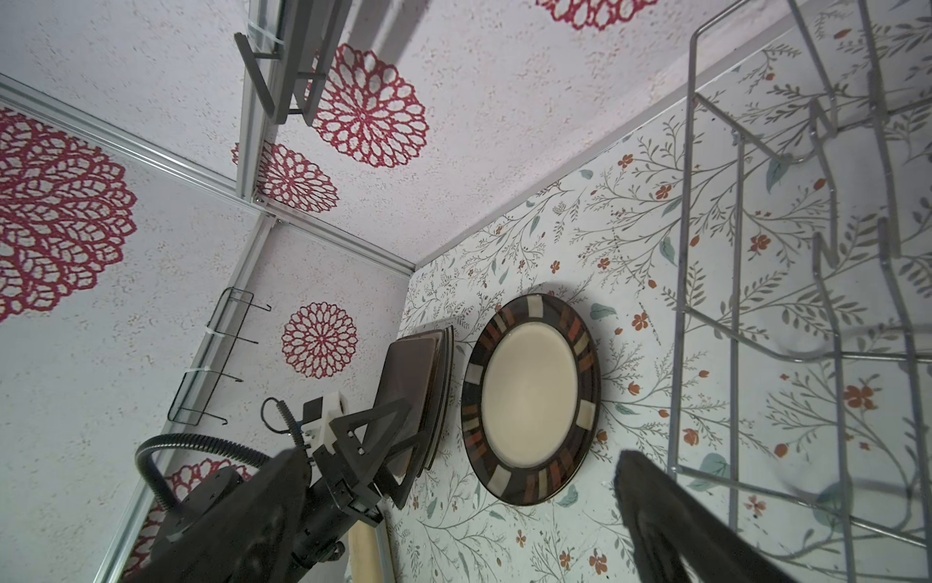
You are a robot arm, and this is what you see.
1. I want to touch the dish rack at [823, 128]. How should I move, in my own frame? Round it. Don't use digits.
right by twenty-eight centimetres, then up by eight centimetres, then forward by twenty-one centimetres
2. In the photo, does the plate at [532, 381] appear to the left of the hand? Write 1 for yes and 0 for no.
0
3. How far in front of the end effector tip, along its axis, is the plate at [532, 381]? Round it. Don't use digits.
twenty-five centimetres
